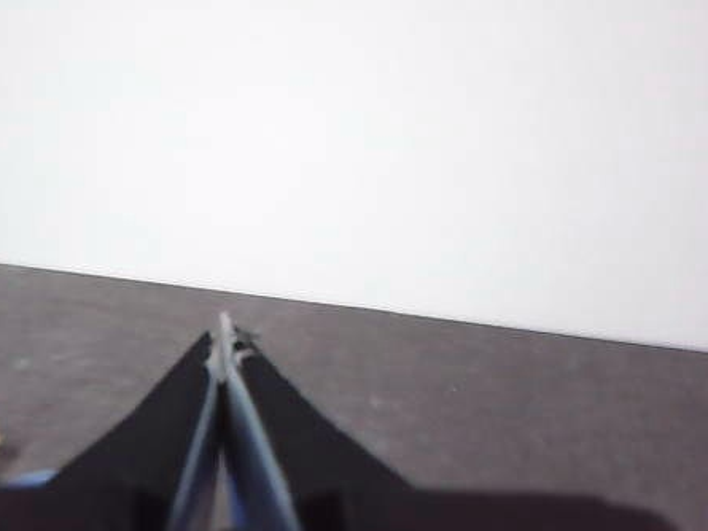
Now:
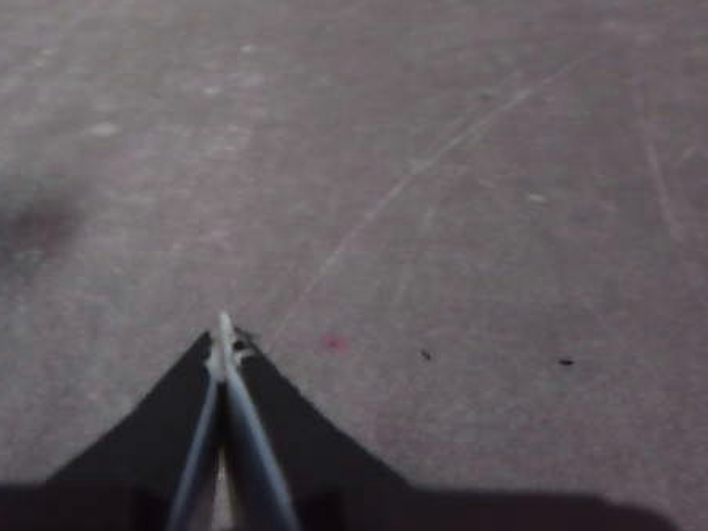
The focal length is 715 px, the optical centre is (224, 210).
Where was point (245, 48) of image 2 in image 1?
[384, 404]
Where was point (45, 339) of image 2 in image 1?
out of view
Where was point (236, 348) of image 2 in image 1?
on the gripper
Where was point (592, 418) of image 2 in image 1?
out of view
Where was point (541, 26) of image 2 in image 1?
[667, 424]
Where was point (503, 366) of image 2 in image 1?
out of view
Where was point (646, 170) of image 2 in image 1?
out of view
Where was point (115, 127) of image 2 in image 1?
hidden
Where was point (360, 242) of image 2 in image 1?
out of view
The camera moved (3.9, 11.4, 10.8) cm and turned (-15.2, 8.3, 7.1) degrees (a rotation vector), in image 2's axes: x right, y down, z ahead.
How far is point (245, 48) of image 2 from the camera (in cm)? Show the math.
Match in image 1: (384, 404)
Lens distortion: small
Without the rotation = (384, 404) rotated by (15.2, -8.3, -7.1) degrees = (284, 194)
Disparity in y = 194 − 48 = 146 px
Pixels from centre = 194 − 210 = -16 px
Depth = (focal length × move down − pixels from centre × move ahead) / disparity = (715 × 11.4 − (-16) × 10.8) / 146 = (8151 − (-172.8)) / 146 = 8323.8 / 146 = 57.0 cm
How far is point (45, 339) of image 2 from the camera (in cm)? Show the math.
Match in image 1: out of view, so can't triangulate
Depth ≈ 30.7 cm
